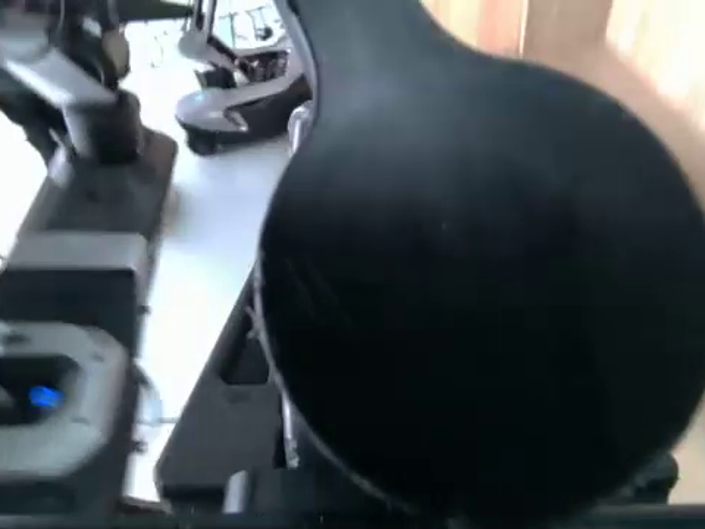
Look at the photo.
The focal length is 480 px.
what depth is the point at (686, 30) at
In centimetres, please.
63.8
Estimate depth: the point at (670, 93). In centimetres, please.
68.8
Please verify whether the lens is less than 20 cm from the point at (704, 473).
No.
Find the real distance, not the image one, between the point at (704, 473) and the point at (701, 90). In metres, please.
0.487
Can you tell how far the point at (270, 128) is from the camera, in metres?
2.009
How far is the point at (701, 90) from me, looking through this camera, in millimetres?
627
